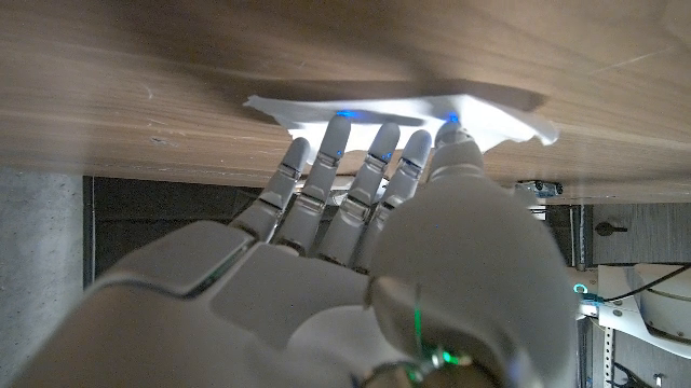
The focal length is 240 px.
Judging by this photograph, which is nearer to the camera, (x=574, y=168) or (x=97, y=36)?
(x=97, y=36)

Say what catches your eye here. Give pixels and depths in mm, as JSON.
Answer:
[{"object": "white package", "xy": [497, 113], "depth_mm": 131}]

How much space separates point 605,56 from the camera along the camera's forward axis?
8.9 centimetres

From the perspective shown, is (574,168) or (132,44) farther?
(574,168)

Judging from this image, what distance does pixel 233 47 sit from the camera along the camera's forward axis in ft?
0.31

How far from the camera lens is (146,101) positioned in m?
0.15

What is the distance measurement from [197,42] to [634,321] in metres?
0.48

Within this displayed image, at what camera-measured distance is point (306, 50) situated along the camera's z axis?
0.304 feet

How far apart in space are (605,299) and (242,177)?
585mm

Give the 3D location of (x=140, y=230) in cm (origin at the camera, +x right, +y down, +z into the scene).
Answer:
(-58.1, 7.1, 66.8)

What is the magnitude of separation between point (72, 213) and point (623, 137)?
3.448 feet

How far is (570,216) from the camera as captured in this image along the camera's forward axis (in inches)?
36.32

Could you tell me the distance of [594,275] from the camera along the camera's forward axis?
0.32 metres

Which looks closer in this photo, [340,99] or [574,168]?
[340,99]

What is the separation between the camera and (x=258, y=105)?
143mm

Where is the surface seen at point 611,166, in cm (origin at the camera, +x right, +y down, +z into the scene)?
(27.7, -3.5, 25.4)

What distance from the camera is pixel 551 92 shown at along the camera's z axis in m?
0.12

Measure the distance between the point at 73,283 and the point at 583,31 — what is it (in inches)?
40.40
